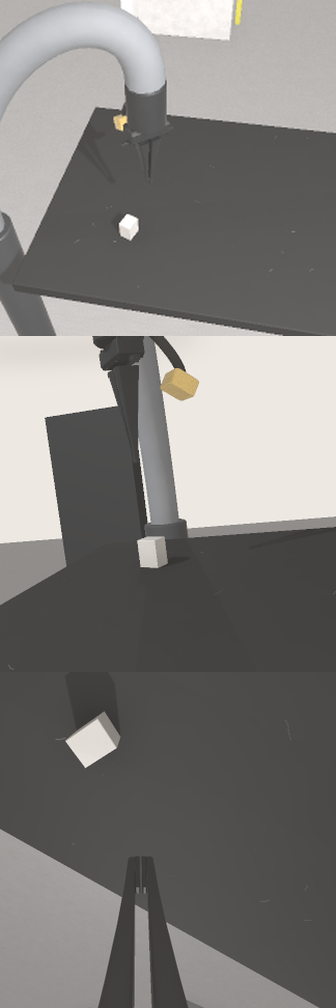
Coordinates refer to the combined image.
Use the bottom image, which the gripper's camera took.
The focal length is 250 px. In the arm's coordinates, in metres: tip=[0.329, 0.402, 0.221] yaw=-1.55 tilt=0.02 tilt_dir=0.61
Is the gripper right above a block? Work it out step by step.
Block: pixel (94, 739)
Spot straight below the gripper: (141, 759)
Error right in the picture ≈ -0.035 m
Error up in the picture ≈ 0.027 m
Picture right, in the arm's axes = (cos(yaw), sin(yaw)) = (cos(-1.55), sin(-1.55)) = (0.021, -1.000)
Picture up, in the arm's axes = (-sin(yaw), cos(yaw)) = (1.000, 0.021)
Move = error right × picture right + error up × picture up = -0.035 × (0.021, -1.000) + 0.027 × (1.000, 0.021) = (0.026, 0.036) m
Goal = tip + move = (0.329, 0.402) + (0.026, 0.036) = (0.355, 0.438) m
Length of the move = √(0.026² + 0.036²) = 0.044 m
Lined up (within 0.02 m)? 0.044 ≥ 0.02, so no
